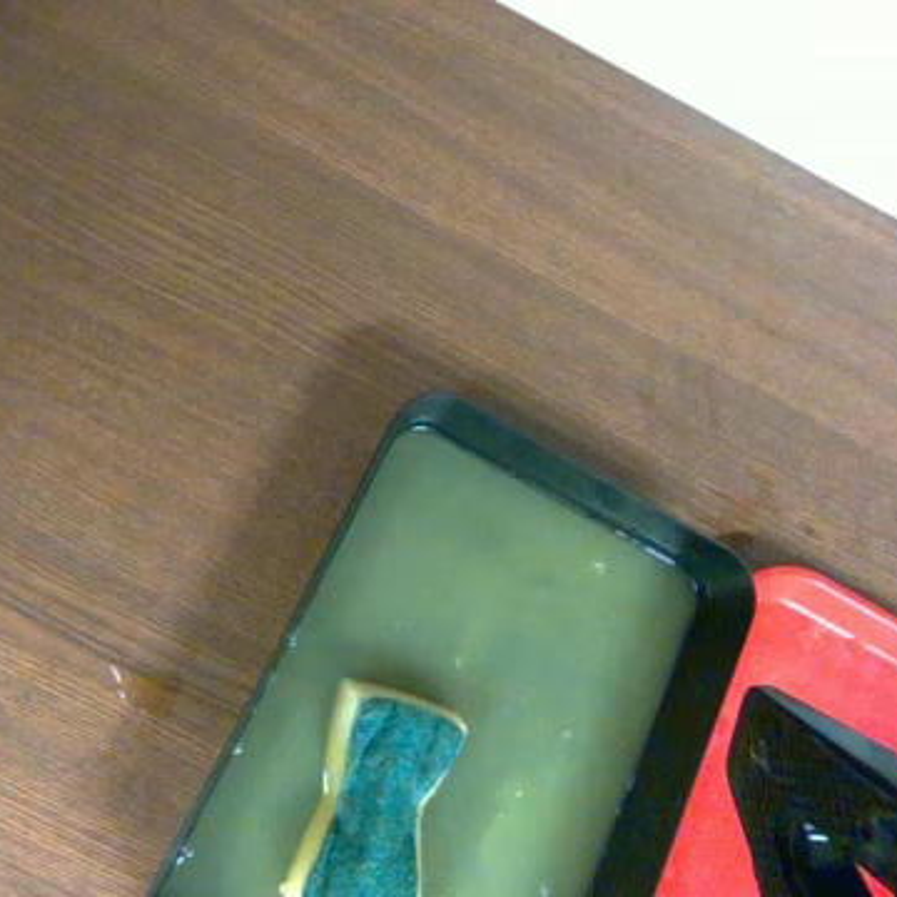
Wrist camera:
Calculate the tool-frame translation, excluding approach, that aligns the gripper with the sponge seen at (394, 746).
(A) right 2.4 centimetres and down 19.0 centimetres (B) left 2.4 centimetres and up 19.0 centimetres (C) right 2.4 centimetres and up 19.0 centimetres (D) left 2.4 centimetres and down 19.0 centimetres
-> A
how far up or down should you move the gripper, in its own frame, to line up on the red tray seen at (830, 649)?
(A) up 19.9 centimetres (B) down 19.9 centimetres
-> B
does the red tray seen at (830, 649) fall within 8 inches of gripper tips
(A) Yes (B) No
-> B
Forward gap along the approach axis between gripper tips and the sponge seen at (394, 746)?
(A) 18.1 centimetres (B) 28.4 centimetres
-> A
